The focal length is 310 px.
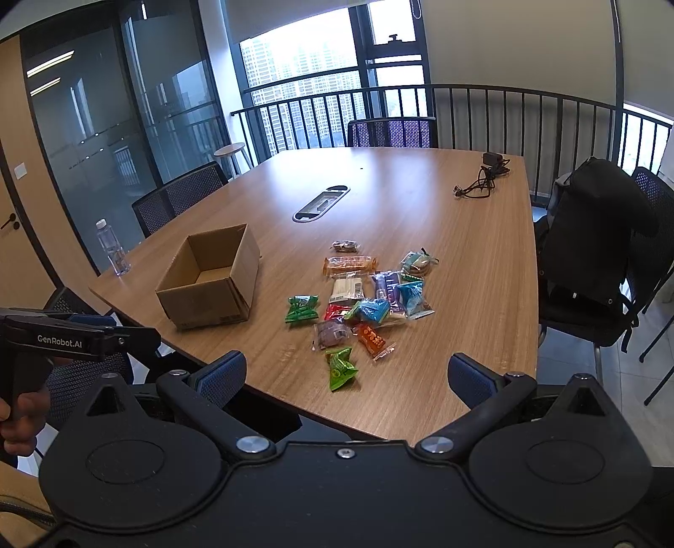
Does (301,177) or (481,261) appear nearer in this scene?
(481,261)

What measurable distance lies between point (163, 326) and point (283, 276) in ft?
0.924

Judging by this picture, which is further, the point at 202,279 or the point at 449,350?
the point at 202,279

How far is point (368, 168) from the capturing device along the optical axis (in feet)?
3.650

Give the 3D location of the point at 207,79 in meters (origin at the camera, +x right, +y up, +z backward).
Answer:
(-1.284, 1.849, -2.290)

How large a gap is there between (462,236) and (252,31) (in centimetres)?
278.8

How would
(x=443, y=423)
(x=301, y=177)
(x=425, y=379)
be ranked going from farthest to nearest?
(x=301, y=177)
(x=425, y=379)
(x=443, y=423)

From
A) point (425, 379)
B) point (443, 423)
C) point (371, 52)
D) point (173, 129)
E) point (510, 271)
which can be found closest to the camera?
point (443, 423)

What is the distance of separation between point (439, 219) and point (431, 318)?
34.2 centimetres

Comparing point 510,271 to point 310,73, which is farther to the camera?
point 310,73

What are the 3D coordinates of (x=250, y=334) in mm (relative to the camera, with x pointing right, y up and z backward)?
(-166, -96, -526)

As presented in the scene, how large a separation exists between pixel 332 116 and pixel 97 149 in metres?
1.826

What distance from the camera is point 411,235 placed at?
705 mm

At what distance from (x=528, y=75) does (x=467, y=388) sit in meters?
2.119

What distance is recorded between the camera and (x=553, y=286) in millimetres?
764

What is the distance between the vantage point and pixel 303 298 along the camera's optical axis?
0.536 meters

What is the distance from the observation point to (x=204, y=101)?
7.749ft

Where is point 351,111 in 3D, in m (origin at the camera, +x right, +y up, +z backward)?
(0.046, 1.256, -2.120)

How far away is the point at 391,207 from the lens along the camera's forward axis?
32.73 inches

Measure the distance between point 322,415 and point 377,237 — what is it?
445 millimetres

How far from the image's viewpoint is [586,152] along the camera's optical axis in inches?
56.44

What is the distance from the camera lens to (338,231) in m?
0.768

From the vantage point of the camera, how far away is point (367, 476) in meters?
0.049
